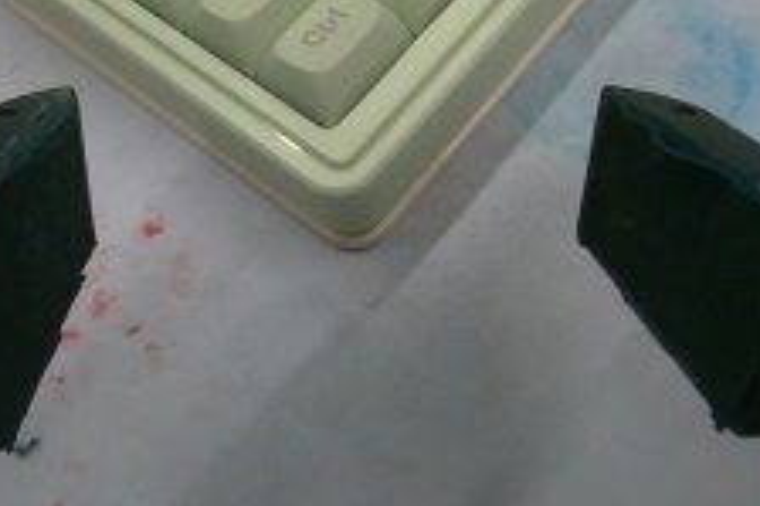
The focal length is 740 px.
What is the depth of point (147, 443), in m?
0.128
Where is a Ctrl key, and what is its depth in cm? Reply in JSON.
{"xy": [340, 45], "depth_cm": 12.2}
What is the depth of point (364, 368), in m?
0.125
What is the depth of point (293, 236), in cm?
14.0
